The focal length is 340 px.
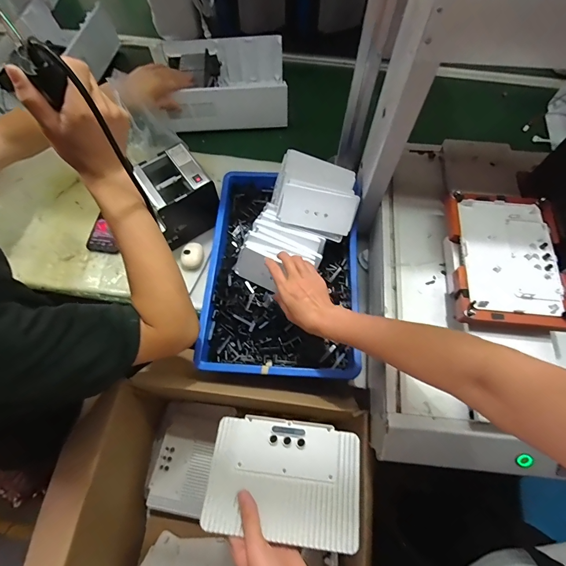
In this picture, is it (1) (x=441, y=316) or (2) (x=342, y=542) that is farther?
(1) (x=441, y=316)

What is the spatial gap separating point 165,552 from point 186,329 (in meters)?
0.524

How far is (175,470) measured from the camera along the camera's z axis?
0.740 m

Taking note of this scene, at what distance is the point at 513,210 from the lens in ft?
1.773

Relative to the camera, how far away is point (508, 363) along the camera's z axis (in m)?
0.324

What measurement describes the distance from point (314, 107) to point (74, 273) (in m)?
0.842

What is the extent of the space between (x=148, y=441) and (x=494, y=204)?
0.816 m

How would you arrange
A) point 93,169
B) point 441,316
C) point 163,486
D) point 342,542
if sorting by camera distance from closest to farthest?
1. point 342,542
2. point 93,169
3. point 441,316
4. point 163,486

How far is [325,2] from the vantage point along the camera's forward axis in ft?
3.137

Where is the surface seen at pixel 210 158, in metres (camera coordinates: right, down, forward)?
(-0.183, -0.315, 0.859)

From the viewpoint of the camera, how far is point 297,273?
1.840ft

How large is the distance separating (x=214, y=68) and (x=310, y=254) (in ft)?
1.840

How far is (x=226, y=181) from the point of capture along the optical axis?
749mm

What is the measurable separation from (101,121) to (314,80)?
2.747 ft

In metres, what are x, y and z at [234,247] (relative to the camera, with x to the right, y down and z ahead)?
(-0.104, -0.077, 0.728)

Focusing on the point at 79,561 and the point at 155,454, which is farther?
the point at 155,454

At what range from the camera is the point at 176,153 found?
0.690 metres

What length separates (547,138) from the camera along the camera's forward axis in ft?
2.869

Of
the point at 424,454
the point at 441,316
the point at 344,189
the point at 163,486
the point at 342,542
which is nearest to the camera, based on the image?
the point at 342,542

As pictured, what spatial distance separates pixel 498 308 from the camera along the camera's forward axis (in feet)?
1.568

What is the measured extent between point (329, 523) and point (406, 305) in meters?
0.325

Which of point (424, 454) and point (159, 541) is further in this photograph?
point (159, 541)

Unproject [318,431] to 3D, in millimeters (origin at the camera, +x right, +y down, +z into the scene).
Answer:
(48, 200, 456)
